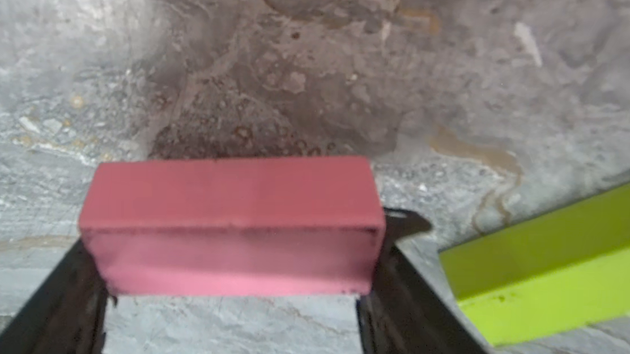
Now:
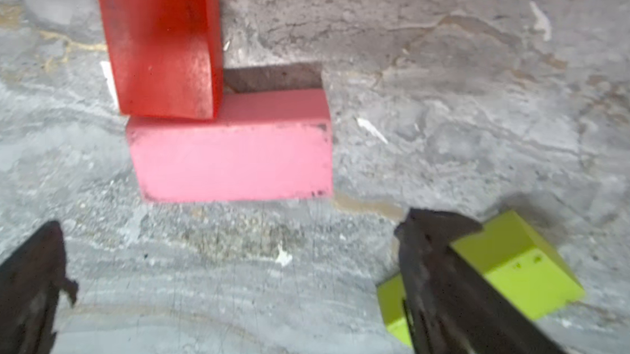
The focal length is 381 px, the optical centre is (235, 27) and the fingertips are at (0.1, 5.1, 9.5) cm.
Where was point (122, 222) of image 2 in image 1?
[129, 132]
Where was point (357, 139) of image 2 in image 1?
[503, 54]
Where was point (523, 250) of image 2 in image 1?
out of view
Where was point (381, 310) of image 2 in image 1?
[445, 279]
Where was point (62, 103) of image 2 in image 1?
out of view
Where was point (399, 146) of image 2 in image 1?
[554, 73]
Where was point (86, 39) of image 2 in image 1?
out of view
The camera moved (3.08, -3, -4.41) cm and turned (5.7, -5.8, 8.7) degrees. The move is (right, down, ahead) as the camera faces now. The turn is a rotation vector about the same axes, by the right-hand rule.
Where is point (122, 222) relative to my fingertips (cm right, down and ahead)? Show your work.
Same point in image 1: (129, 132)
Lens distortion: small
Corrected for the turn = (129, 132) rotated by (-5.7, 5.8, -8.7) degrees = (187, 184)
Disparity in x = 187 − 122 = 65 px
Pixels from centre = 187 − 235 = -48 px
Depth = (focal length × move right − pixels from centre × move ahead) ÷ disparity = (381 × 3.08 − (-48) × (-4.41)) ÷ 65 = (1173.48 − 211.68) ÷ 65 = 961.8 ÷ 65 = 14.8 cm
Right of the camera ≈ -4.4 cm
Down from the camera ≈ 7.0 cm
Offset = (right, down, depth) − fingertips = (-4.4, 7.0, 14.8) − (0.1, 5.1, 9.5) = (-4.5, 1.9, 5.3) cm
Would closing now pinch that exact spot? no
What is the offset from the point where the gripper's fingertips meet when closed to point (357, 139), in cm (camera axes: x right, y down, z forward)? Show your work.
Same point in image 1: (503, 54)
Lens distortion: small
Corrected for the turn = (503, 54) rotated by (-5.7, 5.8, -8.7) degrees = (572, 48)
Disparity in x = 572 − 357 = 215 px
Pixels from centre = 572 − 235 = 337 px
Depth = (focal length × move right − pixels from centre × move ahead) ÷ disparity = (381 × 3.08 − 337 × (-4.41)) ÷ 215 = (1173.48 − (-1486.17)) ÷ 215 = 2659.65 ÷ 215 = 12.4 cm
Right of the camera ≈ 4.0 cm
Down from the camera ≈ 3.4 cm
Offset = (right, down, depth) − fingertips = (4.0, 3.4, 12.4) − (0.1, 5.1, 9.5) = (3.9, -1.7, 2.9) cm
Would closing now pinch that exact spot? no
